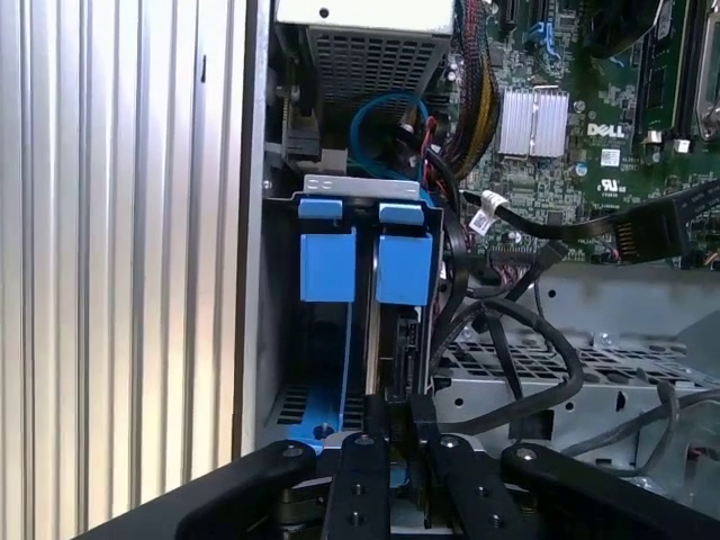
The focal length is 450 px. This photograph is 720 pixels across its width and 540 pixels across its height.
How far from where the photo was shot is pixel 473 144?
0.23 meters

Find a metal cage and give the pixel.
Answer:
(563, 372)

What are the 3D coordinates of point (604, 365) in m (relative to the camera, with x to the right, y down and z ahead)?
(0.155, 0.057, 0.280)

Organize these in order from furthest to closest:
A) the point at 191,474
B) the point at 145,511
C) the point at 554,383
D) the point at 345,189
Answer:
the point at 191,474 > the point at 554,383 > the point at 345,189 > the point at 145,511

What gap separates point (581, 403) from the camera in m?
0.24

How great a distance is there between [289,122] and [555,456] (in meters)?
0.15

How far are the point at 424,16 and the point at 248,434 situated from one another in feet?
0.53

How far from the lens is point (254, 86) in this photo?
150mm

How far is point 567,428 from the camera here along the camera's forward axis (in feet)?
0.79

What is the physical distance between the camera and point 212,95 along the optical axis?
0.31 meters

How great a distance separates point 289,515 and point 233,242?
0.813 feet

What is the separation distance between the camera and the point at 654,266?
0.32 meters

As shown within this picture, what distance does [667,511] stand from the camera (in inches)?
3.24

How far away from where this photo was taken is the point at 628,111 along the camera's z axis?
299mm

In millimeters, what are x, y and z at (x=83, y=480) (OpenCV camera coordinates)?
(-211, 157, 334)

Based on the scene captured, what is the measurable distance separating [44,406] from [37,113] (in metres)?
0.21

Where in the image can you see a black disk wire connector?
(402, 354)

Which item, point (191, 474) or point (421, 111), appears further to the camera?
point (191, 474)

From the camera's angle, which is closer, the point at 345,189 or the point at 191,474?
the point at 345,189
